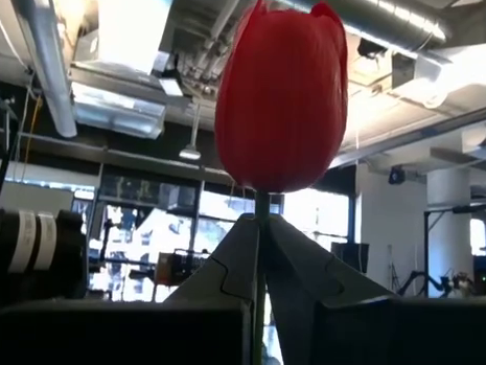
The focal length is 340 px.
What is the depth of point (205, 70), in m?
3.233
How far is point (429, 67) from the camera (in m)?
2.415
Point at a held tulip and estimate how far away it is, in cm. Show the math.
Position in the image: (280, 93)
Opposite edges: (275, 192), (288, 9)
Span in pixels = sqrt((288 - 275)**2 + (192 - 9)**2) = 183 px
Physical span ~ 5.0 cm
Distance = focal length * physical span / span in pixels = 340 * 5.0 / 183 = 9.3 cm
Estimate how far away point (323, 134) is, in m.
0.094
